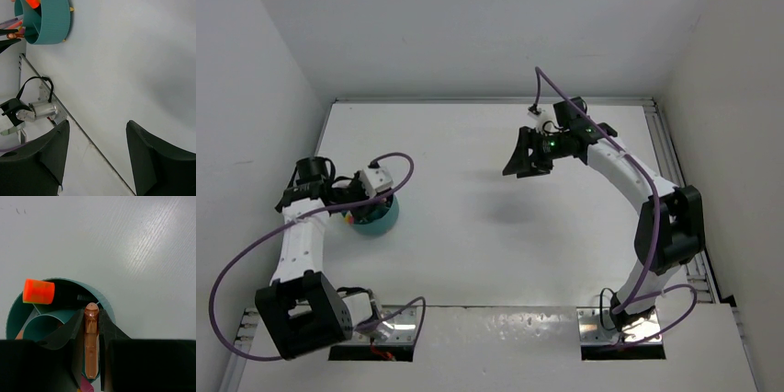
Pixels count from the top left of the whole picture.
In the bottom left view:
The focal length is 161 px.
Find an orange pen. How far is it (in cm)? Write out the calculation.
Location: (91, 339)
Edges: (91, 302), (91, 379)
Size in pixels = 379 - 302 = 77 px
Actual size ≈ 6.3 cm
Distance = focal length * actual size / size in pixels = 161 * 6.3 / 77 = 13.2 cm
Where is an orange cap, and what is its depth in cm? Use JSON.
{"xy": [38, 291], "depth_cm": 18.8}
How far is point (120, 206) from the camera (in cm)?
28.1
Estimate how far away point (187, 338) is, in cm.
26.2
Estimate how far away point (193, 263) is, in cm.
25.9
